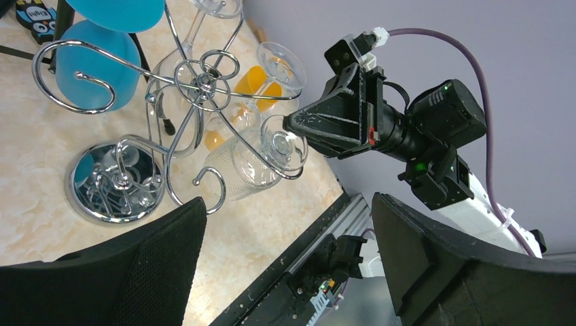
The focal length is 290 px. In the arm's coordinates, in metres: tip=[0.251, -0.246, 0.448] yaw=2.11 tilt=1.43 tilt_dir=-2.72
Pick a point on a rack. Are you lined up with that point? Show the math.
Rack: pixel (119, 197)
Going straight down, the gripper lands at: (113, 284)
Offset right in the picture ≈ -0.031 m (measured in the arm's xy plane; from this camera angle, the point appears right of the landing spot)
Offset up in the picture ≈ 0.128 m
Picture right, in the arm's axes = (cos(yaw), sin(yaw)) = (cos(2.11), sin(2.11)) = (-0.513, 0.858)
Picture up, in the arm's axes = (-sin(yaw), cos(yaw)) = (-0.858, -0.513)
Move = offset right × picture right + offset up × picture up = -0.031 × (-0.513, 0.858) + 0.128 × (-0.858, -0.513) = (-0.094, -0.092) m
Target = tip + move = (0.251, -0.246) + (-0.094, -0.092) = (0.157, -0.338) m
Length of the move = √((-0.094)² + (-0.092)²) = 0.132 m
Lined up (within 0.02 m)? 0.132 ≥ 0.02, so no
